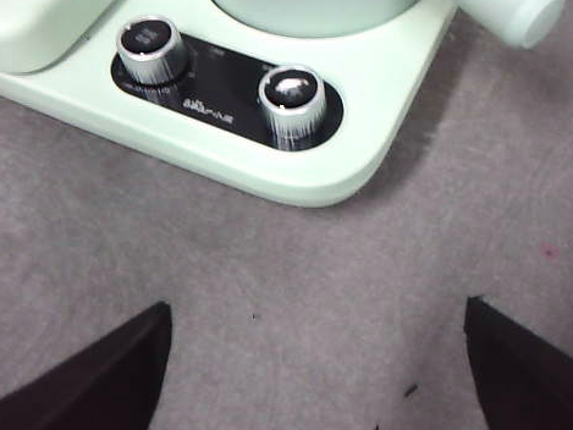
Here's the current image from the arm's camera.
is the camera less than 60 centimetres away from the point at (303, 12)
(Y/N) Y
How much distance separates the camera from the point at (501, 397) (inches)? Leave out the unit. 3.9
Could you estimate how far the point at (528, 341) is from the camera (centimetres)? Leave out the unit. 9.8
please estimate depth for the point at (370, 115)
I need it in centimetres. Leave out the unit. 28.3
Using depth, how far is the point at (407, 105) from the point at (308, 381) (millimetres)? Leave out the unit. 153
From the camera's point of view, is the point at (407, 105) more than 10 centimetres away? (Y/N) Y
